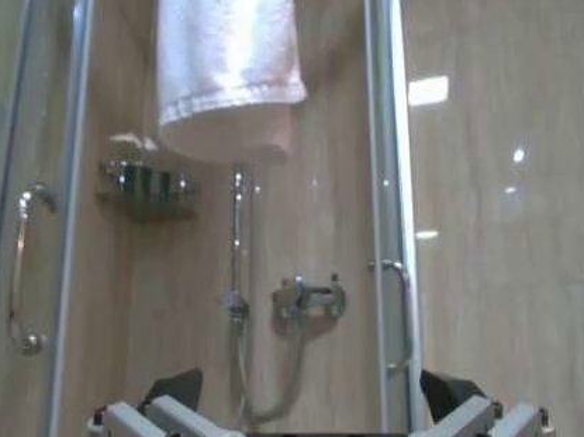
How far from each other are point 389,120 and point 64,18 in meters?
0.591

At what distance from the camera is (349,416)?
47.07 inches

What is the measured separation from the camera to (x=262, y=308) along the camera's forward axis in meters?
1.335

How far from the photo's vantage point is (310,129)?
140.9cm

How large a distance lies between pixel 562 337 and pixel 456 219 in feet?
1.060

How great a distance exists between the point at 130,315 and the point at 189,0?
109.1 centimetres

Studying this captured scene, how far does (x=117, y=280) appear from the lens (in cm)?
140.8

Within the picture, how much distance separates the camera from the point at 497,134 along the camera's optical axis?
1.232 meters

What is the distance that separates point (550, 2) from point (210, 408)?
1274 mm

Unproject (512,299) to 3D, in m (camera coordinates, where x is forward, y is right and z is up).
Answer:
(1.139, 0.551, -0.152)

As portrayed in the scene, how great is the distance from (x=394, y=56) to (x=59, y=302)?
2.391 ft

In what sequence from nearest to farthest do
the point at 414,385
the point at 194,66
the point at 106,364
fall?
the point at 194,66 < the point at 414,385 < the point at 106,364

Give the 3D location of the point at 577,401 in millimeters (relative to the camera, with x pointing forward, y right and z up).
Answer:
(1055, 663, -318)

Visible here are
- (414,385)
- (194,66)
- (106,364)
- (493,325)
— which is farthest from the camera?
(106,364)

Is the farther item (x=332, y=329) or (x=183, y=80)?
(x=332, y=329)

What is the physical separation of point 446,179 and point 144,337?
38.03 inches

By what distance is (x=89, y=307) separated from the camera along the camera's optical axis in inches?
50.94

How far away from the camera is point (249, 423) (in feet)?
4.148

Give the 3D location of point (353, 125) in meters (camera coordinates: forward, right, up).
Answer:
(1.385, 0.188, 0.210)

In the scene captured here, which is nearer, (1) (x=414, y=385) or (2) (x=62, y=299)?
(2) (x=62, y=299)

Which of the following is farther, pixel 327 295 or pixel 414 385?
pixel 327 295

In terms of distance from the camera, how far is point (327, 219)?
1344mm

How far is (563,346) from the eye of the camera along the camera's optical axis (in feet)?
3.560
